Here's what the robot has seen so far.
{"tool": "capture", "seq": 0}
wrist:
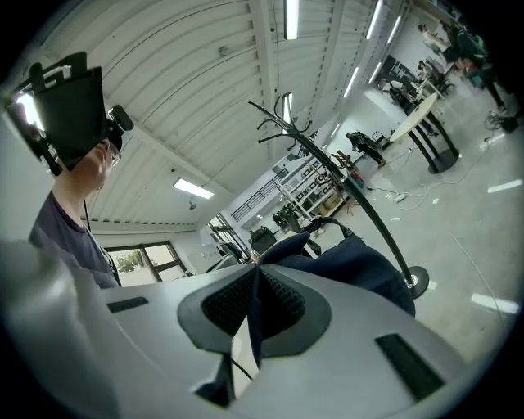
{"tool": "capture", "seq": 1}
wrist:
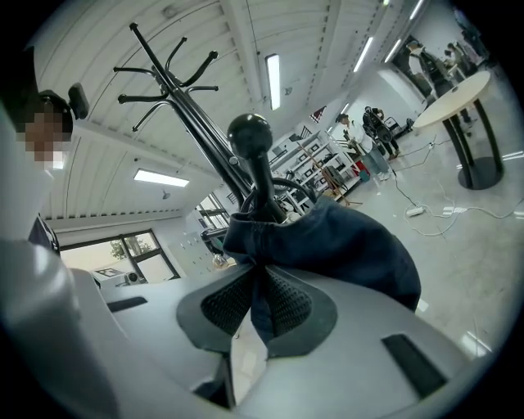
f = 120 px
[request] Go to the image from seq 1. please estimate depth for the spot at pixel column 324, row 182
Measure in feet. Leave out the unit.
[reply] 9.6
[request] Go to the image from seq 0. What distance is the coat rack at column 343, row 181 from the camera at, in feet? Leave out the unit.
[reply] 2.0
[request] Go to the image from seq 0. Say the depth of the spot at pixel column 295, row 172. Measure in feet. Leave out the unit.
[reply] 11.8
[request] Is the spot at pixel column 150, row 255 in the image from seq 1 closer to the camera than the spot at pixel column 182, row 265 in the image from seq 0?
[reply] Yep.
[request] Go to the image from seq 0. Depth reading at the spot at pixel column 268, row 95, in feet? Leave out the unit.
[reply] 5.9
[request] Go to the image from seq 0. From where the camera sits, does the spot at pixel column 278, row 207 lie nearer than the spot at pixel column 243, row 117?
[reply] Nope.
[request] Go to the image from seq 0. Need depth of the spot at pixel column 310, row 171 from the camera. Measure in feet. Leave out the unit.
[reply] 11.6
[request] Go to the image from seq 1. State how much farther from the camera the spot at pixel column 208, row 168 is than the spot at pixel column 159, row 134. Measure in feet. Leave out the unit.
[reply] 5.4
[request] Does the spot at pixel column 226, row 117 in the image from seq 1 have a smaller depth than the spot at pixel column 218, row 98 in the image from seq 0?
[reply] Nope.
